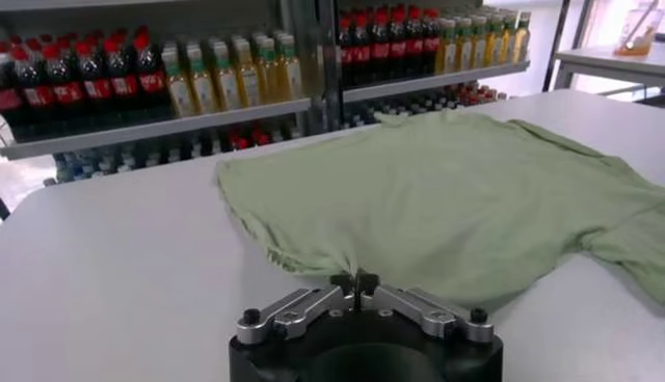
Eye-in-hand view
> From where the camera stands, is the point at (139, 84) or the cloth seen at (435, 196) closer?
The cloth seen at (435, 196).
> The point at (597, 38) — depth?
2341 millimeters.
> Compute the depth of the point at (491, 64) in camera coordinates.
1407 millimeters.
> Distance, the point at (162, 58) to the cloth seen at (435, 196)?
931 millimeters.
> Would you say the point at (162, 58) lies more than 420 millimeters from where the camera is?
Yes.
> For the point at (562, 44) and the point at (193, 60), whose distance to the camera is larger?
The point at (562, 44).
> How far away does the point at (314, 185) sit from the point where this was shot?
512 millimeters.
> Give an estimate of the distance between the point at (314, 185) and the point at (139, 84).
800 millimeters.
